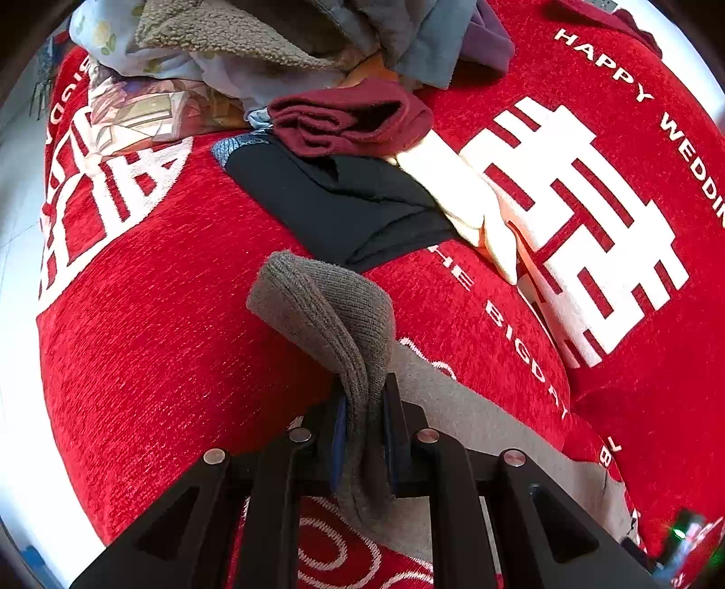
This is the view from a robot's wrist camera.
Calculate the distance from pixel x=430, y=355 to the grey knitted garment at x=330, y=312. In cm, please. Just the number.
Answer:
11.0
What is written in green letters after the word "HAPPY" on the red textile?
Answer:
The letters are white, and they read "WEDDING".
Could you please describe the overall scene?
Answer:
A dark two-fingered gripper holds a bunched piece of grey knitted fabric over a red textile decorated with white symbols and lettering. Several folded fabric items in various colours, including black, maroon and cream, lie beyond it. A pale floor is visible at the left.
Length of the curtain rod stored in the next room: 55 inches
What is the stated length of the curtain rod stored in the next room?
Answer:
55 inches
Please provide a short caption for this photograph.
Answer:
A robotic gripper pinches a grey knitted fabric item above a red patterned textile.
